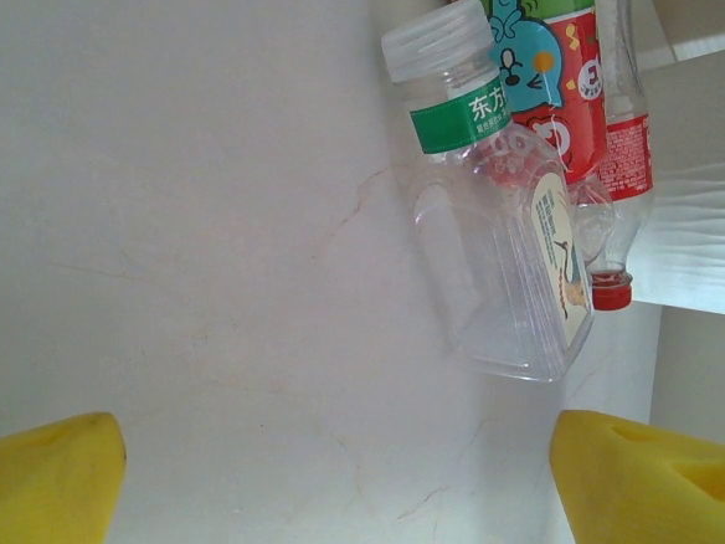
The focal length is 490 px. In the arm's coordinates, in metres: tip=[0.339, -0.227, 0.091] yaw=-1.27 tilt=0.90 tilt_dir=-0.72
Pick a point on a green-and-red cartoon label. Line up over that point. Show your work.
Green-and-red cartoon label: pixel (539, 6)
Spot straight below the gripper: (156, 370)
Error right in the picture ≈ 0.146 m
Error up in the picture ≈ 0.135 m
Picture right, in the arm's axes = (cos(yaw), sin(yaw)) = (cos(-1.27), sin(-1.27)) = (0.296, -0.955)
Picture up, in the arm's axes = (-sin(yaw), cos(yaw)) = (0.955, 0.296)
Move = error right × picture right + error up × picture up = 0.146 × (0.296, -0.955) + 0.135 × (0.955, 0.296) = (0.172, -0.099) m
New position = tip + move = (0.339, -0.227) + (0.172, -0.099) = (0.511, -0.326) m
Distance to move = √(0.172² + (-0.099)²) = 0.198 m
Lined up already (within 0.02 m)? 0.198 ≥ 0.02, so no
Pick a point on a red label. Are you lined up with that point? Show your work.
Red label: pixel (627, 174)
Spot straight below the gripper: (156, 370)
Error right in the picture ≈ 0.259 m
Error up in the picture ≈ 0.073 m
Picture right, in the arm's axes = (cos(yaw), sin(yaw)) = (cos(-1.27), sin(-1.27)) = (0.296, -0.955)
Picture up, in the arm's axes = (-sin(yaw), cos(yaw)) = (0.955, 0.296)
Move = error right × picture right + error up × picture up = 0.259 × (0.296, -0.955) + 0.073 × (0.955, 0.296) = (0.146, -0.226) m
New position = tip + move = (0.339, -0.227) + (0.146, -0.226) = (0.485, -0.453) m
Distance to move = √(0.146² + (-0.226)²) = 0.269 m
Lined up (within 0.02 m)? 0.269 ≥ 0.02, so no
